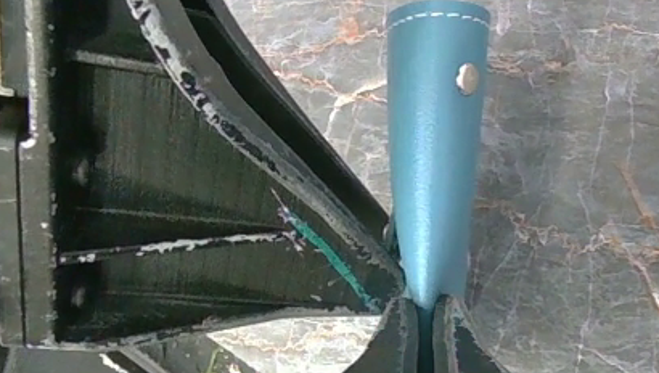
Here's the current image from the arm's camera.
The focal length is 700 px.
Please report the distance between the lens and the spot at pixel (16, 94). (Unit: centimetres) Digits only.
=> 12.6
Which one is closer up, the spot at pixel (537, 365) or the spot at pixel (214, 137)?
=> spot at pixel (214, 137)
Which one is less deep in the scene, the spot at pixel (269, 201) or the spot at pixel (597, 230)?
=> spot at pixel (269, 201)
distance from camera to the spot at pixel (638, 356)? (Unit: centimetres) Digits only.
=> 18.2
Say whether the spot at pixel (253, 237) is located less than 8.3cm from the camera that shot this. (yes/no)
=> no
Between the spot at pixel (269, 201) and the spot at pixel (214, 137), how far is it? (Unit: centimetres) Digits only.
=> 1.8
